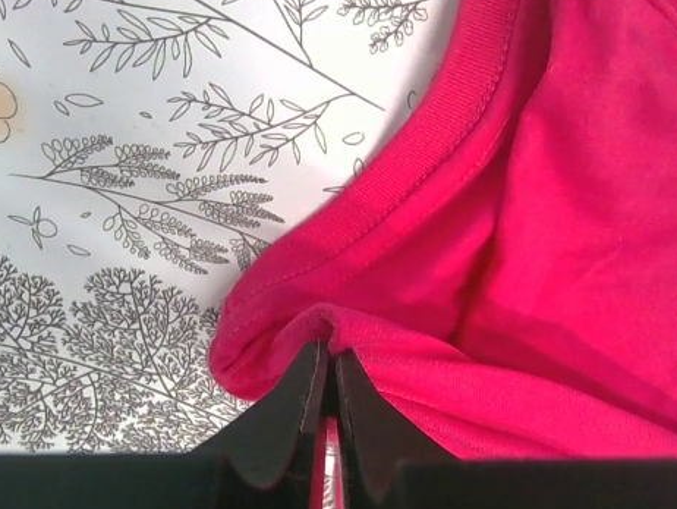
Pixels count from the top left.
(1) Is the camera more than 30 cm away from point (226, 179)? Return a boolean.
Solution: False
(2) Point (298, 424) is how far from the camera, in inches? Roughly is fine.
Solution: 4
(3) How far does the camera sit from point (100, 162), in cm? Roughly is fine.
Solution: 16
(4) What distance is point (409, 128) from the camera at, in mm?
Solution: 169
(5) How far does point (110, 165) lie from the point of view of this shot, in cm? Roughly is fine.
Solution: 16
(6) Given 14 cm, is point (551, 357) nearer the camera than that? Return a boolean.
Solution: False
